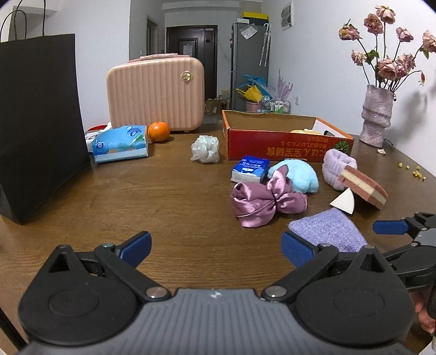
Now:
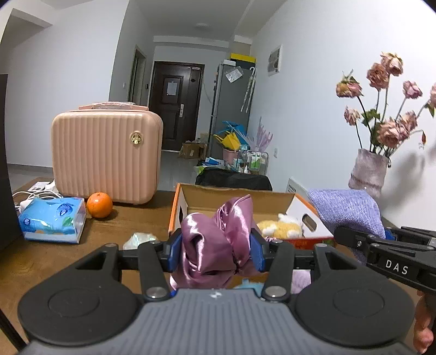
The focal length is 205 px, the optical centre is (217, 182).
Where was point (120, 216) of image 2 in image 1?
[176, 139]
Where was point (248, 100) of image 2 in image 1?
[265, 55]
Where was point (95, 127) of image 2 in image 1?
[150, 72]
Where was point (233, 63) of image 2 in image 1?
[247, 21]
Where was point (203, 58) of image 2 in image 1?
[215, 19]
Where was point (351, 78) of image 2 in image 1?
[349, 25]
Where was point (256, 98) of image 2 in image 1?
[272, 52]
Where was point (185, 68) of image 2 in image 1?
[199, 30]
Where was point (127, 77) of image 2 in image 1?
[143, 45]
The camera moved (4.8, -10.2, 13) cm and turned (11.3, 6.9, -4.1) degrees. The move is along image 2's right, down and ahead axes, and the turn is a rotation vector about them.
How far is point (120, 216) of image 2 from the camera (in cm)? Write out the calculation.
Match in image 1: (176, 139)
Lens distortion: too large to triangulate
Depth by eye ≈ 44.0 cm
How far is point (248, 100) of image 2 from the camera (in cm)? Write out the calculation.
Match in image 1: (265, 55)
Lens distortion: too large to triangulate
Depth by eye ≈ 288.4 cm
